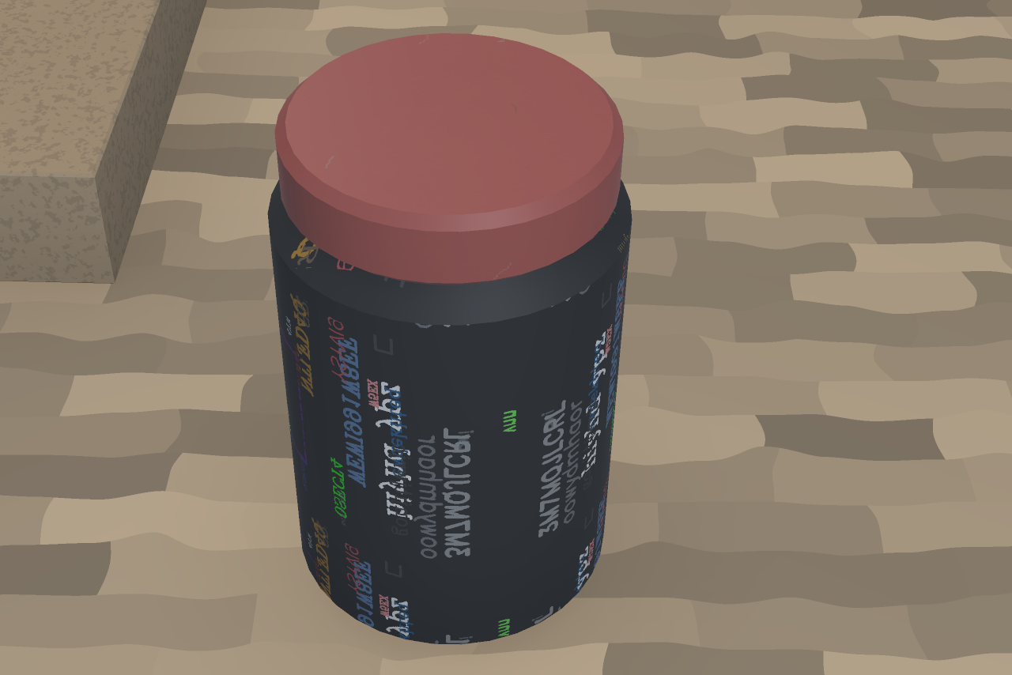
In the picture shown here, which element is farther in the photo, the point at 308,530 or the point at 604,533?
the point at 604,533

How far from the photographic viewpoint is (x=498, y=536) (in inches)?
11.91

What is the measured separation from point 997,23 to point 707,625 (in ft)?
0.954

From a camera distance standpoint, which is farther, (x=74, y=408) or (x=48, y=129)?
(x=48, y=129)

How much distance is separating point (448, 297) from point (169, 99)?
243 mm

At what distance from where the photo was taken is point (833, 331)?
1.343 feet

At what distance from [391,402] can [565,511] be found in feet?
0.165

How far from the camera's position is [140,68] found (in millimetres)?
440

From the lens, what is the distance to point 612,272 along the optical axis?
0.279 metres

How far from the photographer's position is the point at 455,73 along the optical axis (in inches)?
11.33

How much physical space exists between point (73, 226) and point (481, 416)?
0.563ft

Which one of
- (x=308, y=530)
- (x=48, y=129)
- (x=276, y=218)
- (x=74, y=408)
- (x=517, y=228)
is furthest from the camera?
(x=48, y=129)

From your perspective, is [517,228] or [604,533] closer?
[517,228]

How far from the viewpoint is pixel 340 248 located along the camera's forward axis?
264 millimetres

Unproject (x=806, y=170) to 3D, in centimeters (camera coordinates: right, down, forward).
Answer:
(9.0, -5.0, 46.5)

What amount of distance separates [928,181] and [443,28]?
170 millimetres

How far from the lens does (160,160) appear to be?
0.463 meters

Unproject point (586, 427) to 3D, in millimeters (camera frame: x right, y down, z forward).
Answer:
(16, 17, 299)

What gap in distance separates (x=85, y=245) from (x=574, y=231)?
18.9cm

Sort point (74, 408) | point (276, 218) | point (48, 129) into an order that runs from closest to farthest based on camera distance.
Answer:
point (276, 218), point (74, 408), point (48, 129)

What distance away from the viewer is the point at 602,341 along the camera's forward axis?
0.945 ft

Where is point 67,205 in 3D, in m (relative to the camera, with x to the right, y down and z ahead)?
(-0.114, -0.034, 0.401)

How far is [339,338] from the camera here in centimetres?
27.4
